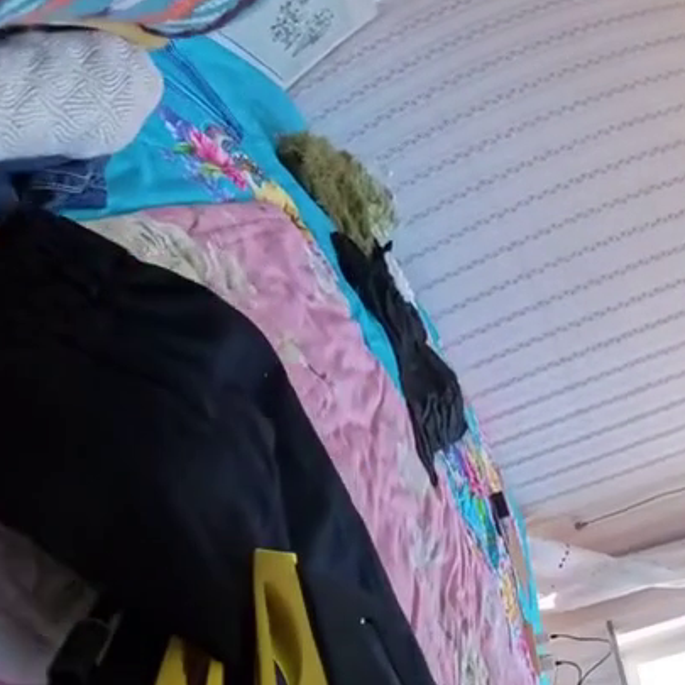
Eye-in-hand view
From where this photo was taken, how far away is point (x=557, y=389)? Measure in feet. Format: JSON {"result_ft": 9.4}
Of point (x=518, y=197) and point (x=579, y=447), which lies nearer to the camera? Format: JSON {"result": "point (x=518, y=197)"}
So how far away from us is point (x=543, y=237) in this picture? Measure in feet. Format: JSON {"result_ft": 8.3}
